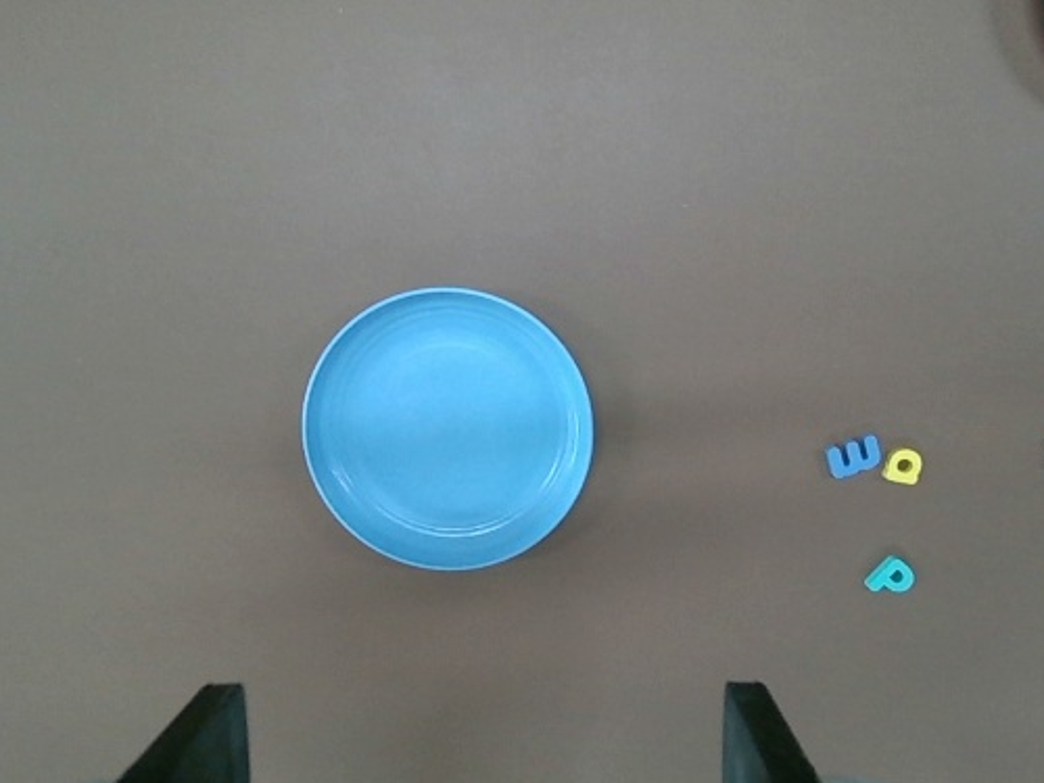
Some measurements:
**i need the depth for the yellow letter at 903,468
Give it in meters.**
0.588 meters

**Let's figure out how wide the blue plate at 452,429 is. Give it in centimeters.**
19.9 centimeters

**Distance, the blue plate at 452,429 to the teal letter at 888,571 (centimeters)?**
34.0 centimeters

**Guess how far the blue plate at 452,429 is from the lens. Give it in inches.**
22.5 inches

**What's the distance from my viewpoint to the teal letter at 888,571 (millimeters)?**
600 millimeters

